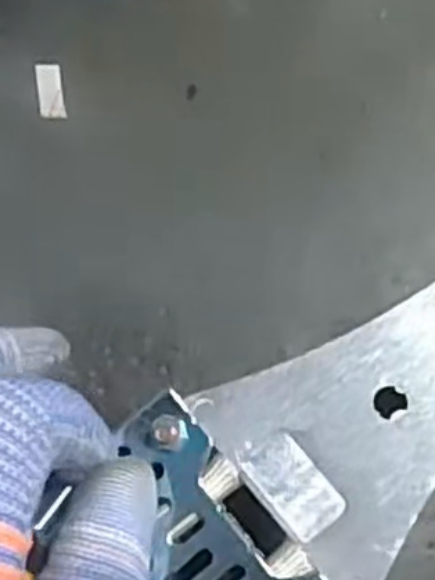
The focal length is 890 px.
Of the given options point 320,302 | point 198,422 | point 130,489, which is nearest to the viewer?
point 130,489

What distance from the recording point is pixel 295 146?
0.854ft

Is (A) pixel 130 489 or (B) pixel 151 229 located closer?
(A) pixel 130 489

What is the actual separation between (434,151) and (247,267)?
63 mm

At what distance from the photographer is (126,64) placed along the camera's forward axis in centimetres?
27.0

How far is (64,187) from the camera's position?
26.3 cm

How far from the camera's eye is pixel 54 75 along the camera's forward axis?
0.270m

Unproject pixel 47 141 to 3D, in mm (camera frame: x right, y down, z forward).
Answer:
(-50, -43, 265)

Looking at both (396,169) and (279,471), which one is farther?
(396,169)

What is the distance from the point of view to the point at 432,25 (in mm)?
263

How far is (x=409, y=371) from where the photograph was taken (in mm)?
219

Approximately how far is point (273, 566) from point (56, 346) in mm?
77

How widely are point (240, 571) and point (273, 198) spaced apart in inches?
4.15

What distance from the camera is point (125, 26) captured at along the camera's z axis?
27.1 centimetres

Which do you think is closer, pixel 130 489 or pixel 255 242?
pixel 130 489

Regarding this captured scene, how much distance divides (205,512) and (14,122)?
0.422 ft

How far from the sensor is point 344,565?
21.0cm

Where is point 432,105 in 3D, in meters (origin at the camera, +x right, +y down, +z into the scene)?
(0.062, -0.053, 0.259)

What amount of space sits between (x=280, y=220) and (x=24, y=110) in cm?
8.3

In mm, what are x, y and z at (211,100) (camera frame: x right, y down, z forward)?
(-2, -56, 266)

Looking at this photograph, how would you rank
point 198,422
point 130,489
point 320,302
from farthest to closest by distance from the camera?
point 320,302 > point 198,422 > point 130,489

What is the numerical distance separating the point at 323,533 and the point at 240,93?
0.130 metres

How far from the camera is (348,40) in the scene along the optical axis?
10.40 inches
